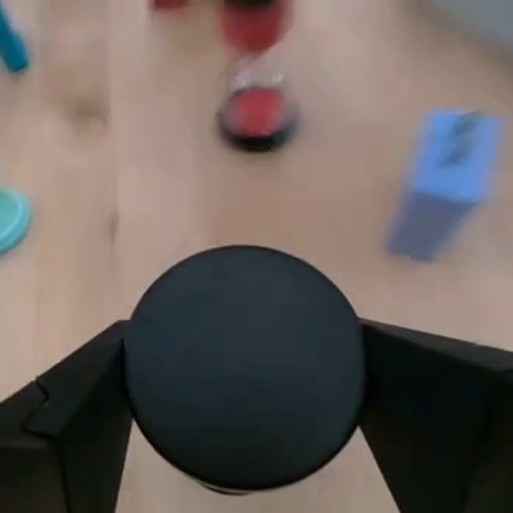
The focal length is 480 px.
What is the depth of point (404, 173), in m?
0.254
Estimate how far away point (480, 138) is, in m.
0.192
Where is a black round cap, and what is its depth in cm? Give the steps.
Location: (247, 357)
Opposite edges: (244, 246), (244, 490)
Apparent span = 490 - 246 = 244 px
Physical span ≈ 4.5 cm
Distance from the camera = focal length * physical span / apparent span = 480 * 4.5 / 244 = 8.9 cm
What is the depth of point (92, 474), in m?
0.073
